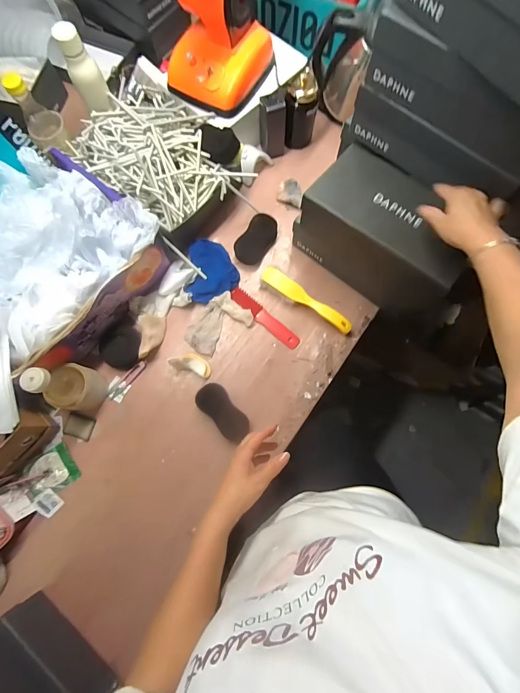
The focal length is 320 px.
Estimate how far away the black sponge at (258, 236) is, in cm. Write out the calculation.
Edges: (273, 217), (240, 263)
Real size across the view ~ 13.3 cm
Size in pixels = sqrt((273 - 240)**2 + (263 - 217)**2) = 57 px
Depth = focal length * real size / size in pixels = 320 * 13.3 / 57 = 74.7 cm
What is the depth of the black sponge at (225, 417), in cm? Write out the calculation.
Edges: (201, 387), (245, 437)
Real size across the view ~ 13.9 cm
Size in pixels = sqrt((245 - 201)**2 + (437 - 387)**2) = 67 px
Depth = focal length * real size / size in pixels = 320 * 13.9 / 67 = 66.4 cm
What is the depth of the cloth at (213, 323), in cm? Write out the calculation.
Edges: (194, 352), (249, 311)
Real size across the view ~ 15.3 cm
Size in pixels = sqrt((249 - 194)**2 + (352 - 311)**2) = 69 px
Depth = focal length * real size / size in pixels = 320 * 15.3 / 69 = 71.0 cm
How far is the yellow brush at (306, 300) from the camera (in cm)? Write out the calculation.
Edges: (263, 271), (351, 330)
Real size across the view ~ 23.6 cm
Size in pixels = sqrt((351 - 263)**2 + (330 - 271)**2) = 106 px
Depth = focal length * real size / size in pixels = 320 * 23.6 / 106 = 71.2 cm
